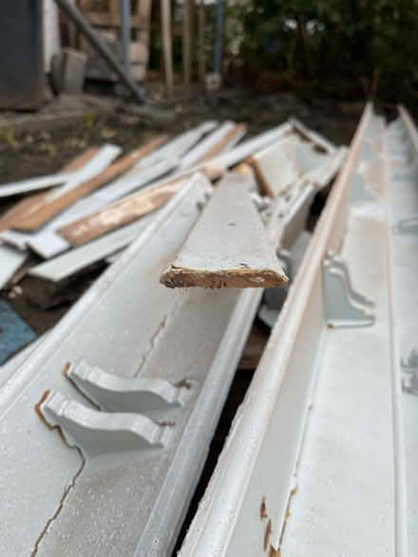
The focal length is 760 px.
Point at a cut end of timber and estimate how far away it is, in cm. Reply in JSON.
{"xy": [222, 278], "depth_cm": 59.3}
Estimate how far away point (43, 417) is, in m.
0.659
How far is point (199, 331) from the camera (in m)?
0.753
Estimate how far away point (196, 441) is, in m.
0.644
